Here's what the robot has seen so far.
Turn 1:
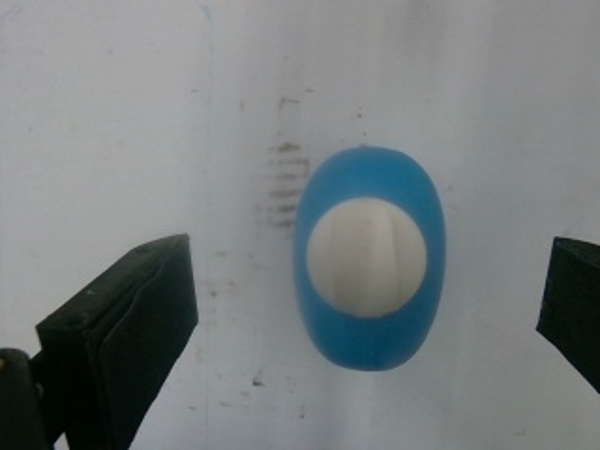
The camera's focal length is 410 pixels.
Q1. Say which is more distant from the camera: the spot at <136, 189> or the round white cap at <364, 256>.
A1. spot at <136, 189>

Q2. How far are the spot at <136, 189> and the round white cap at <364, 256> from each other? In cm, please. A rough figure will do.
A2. 27

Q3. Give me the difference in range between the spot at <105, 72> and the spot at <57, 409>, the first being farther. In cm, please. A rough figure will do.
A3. 26

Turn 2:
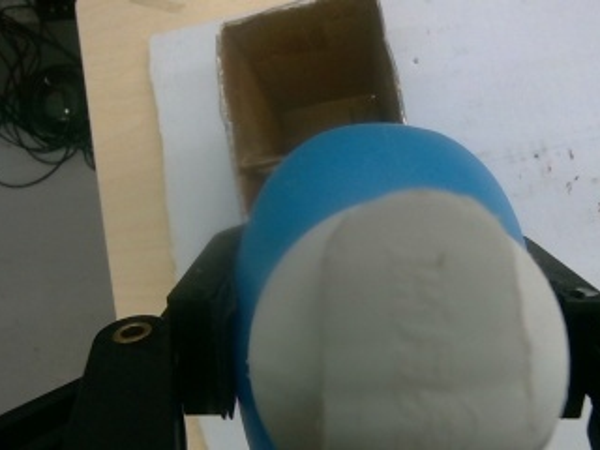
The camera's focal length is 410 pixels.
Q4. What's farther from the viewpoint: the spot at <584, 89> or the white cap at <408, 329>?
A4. spot at <584, 89>

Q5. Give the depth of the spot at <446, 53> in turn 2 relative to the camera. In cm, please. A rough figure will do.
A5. 40

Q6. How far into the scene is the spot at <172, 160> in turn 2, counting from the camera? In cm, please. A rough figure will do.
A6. 45

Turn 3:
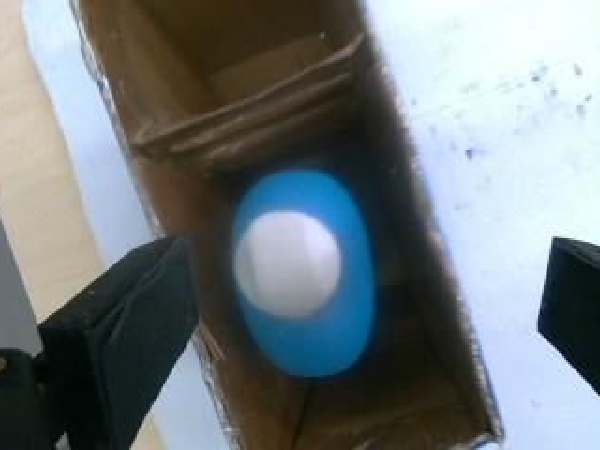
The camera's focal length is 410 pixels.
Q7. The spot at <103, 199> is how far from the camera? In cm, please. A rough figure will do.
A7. 35

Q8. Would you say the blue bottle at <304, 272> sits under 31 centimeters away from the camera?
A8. Yes.

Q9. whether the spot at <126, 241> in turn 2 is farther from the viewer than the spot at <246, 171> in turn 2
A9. Yes.

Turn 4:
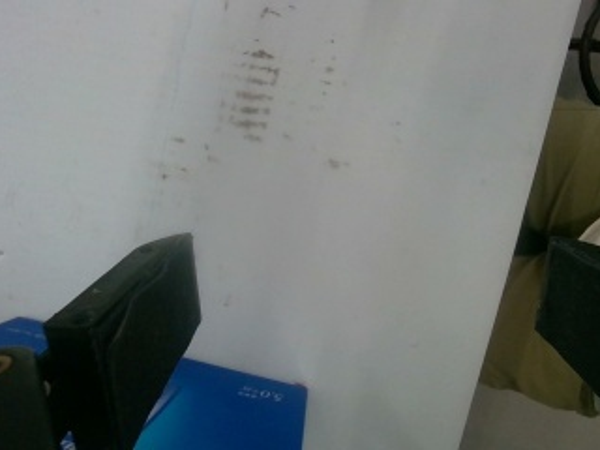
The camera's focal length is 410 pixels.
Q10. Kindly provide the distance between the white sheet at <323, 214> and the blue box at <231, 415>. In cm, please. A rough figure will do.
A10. 16

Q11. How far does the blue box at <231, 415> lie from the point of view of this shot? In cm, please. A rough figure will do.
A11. 28

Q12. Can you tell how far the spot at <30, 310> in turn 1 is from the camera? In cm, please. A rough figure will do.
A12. 35

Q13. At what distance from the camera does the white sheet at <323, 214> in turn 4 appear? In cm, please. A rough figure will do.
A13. 33

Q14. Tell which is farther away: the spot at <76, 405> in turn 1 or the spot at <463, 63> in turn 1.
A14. spot at <463, 63> in turn 1

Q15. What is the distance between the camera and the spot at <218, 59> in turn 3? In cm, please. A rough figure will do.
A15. 31

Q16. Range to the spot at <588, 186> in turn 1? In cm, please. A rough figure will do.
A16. 27

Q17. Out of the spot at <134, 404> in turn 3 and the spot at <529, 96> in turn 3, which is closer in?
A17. spot at <134, 404> in turn 3

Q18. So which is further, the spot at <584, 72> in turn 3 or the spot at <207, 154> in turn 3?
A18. spot at <584, 72> in turn 3

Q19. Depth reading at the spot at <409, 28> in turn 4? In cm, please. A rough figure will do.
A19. 32

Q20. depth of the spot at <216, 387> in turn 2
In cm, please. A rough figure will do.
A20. 8

